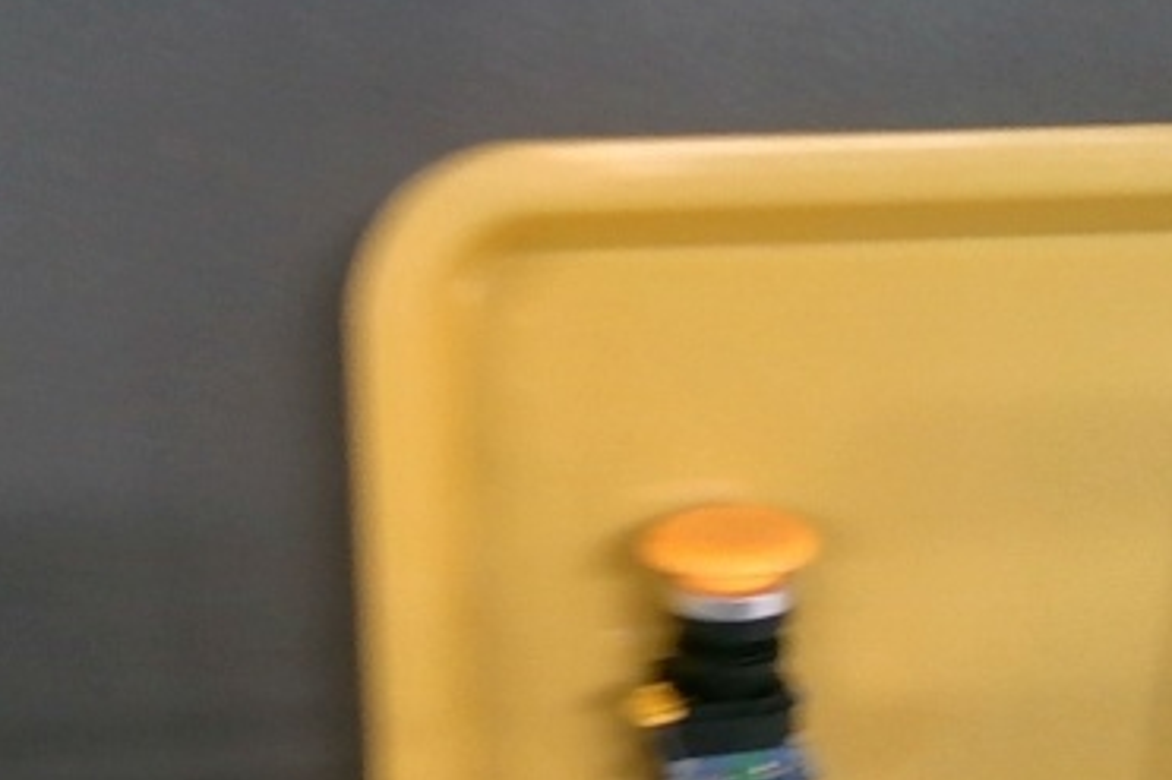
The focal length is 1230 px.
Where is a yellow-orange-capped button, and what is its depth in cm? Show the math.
Location: (734, 547)
Edges: (639, 551), (816, 551)
Span in pixels = 816 - 639 = 177 px
True span ~ 4.0 cm
Distance from the camera = focal length * true span / span in pixels = 1230 * 4.0 / 177 = 27.8 cm
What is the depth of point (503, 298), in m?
0.288
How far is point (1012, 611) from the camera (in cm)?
32.0
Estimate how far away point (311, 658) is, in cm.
31.5
